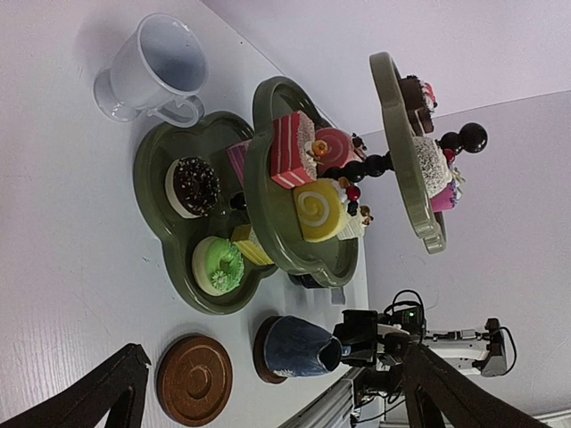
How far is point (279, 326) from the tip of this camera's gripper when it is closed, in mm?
342

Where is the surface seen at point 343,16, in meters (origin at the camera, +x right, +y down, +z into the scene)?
(0.132, -0.382, 0.509)

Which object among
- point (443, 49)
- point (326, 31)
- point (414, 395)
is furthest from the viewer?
point (443, 49)

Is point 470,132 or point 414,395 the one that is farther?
point 470,132

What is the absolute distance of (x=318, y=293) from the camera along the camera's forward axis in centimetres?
60.4

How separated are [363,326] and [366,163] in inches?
11.39

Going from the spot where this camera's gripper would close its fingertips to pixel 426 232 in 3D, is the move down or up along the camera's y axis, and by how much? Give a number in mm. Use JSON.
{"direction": "up", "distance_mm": 35}

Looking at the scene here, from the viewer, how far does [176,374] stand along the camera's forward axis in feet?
0.891

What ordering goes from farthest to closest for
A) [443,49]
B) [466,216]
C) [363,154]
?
[466,216], [443,49], [363,154]

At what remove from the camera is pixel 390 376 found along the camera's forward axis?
0.687 meters

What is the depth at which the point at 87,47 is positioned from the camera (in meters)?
0.247

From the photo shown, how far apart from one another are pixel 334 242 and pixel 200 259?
15.4 centimetres

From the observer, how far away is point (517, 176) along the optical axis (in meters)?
0.774

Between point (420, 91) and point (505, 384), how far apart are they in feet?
3.321

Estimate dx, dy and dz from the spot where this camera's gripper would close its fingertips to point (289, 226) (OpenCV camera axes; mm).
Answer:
(12, -37, 177)

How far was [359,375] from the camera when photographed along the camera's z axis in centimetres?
70.8

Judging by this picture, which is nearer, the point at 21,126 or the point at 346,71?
the point at 21,126

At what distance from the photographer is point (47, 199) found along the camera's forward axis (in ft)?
0.671

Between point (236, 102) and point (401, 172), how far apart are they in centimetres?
34.9

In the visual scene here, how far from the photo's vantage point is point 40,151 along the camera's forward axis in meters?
0.202

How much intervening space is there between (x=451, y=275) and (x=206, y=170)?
85.7cm

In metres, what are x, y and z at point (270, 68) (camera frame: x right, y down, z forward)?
(-0.012, -0.300, 0.598)

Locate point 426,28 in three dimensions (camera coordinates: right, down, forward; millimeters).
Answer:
(326, -395, 525)

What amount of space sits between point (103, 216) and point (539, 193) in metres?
1.125

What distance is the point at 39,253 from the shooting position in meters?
0.191

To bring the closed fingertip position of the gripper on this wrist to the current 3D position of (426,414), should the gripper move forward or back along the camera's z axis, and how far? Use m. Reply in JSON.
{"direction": "back", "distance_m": 0.019}

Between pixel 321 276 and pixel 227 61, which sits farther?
pixel 227 61
